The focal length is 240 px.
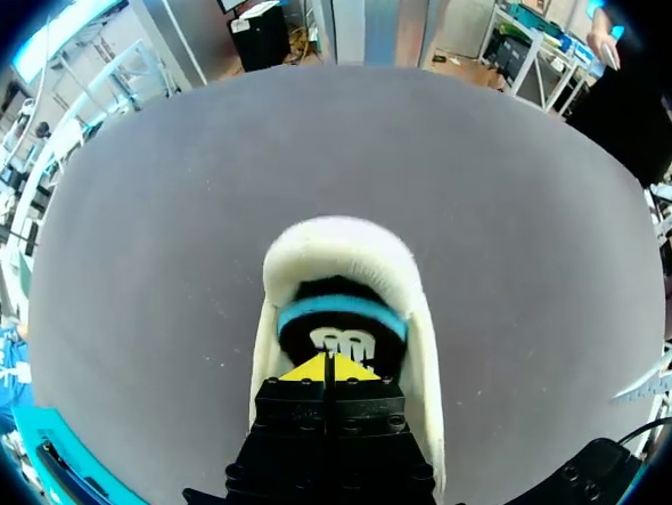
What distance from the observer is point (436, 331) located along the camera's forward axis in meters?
0.161

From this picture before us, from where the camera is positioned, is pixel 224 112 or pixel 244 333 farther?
pixel 224 112

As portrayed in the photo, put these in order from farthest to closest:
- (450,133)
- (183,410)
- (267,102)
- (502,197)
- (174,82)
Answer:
(174,82)
(267,102)
(450,133)
(502,197)
(183,410)

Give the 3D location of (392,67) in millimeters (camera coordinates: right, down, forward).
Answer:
(81, -263, 262)

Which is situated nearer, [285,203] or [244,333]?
[244,333]

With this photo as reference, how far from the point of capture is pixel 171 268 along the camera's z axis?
19.2 cm

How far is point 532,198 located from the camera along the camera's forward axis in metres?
0.189

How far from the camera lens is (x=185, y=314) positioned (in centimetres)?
17.7

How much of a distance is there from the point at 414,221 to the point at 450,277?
5.4 centimetres

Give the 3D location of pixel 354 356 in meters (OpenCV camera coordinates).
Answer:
(0.009, 0.049, 0.106)

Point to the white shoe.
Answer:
(344, 251)

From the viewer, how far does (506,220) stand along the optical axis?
0.184 metres

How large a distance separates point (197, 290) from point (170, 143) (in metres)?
0.223

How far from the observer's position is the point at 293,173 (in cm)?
21.0

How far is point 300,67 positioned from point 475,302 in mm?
363

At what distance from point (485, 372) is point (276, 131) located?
30.1cm

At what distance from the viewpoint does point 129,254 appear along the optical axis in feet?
0.662

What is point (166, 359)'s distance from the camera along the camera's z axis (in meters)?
0.165
